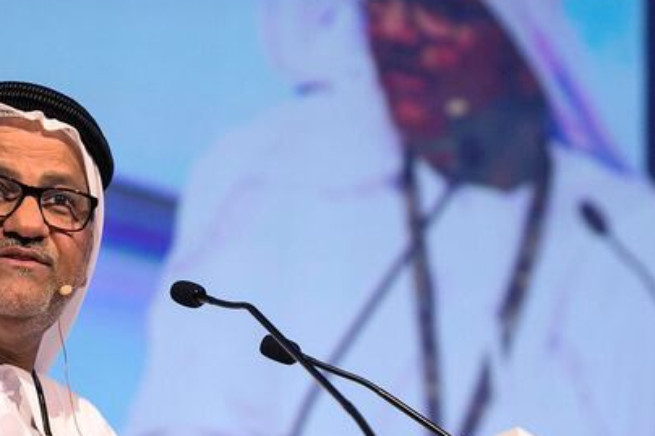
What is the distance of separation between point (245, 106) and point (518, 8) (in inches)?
54.8

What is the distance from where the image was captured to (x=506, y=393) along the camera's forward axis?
906 centimetres

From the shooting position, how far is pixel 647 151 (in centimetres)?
1006

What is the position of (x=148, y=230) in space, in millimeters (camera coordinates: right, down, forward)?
(-429, 31, 8183)

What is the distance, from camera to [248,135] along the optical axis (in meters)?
8.67

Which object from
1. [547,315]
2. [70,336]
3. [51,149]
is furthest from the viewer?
[547,315]

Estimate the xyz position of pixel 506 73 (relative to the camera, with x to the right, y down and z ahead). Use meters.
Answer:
(0.50, -0.41, 9.63)

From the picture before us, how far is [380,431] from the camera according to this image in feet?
27.7

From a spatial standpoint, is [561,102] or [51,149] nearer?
[51,149]

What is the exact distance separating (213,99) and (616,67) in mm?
1880

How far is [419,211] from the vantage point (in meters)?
9.11

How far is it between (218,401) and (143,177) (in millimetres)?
598

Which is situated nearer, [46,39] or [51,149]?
[51,149]

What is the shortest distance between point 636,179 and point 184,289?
4758 millimetres

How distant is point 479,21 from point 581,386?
1.11 meters

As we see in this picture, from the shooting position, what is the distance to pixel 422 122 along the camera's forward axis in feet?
30.5

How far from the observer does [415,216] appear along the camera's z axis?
29.8 feet

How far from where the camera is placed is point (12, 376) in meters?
5.98

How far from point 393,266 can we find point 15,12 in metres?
1.37

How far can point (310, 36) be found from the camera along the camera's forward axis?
356 inches

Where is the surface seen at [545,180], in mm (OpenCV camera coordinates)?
(610, -104, 9576)

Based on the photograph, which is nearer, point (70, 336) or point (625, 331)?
point (70, 336)

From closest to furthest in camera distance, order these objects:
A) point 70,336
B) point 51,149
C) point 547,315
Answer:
point 51,149 < point 70,336 < point 547,315
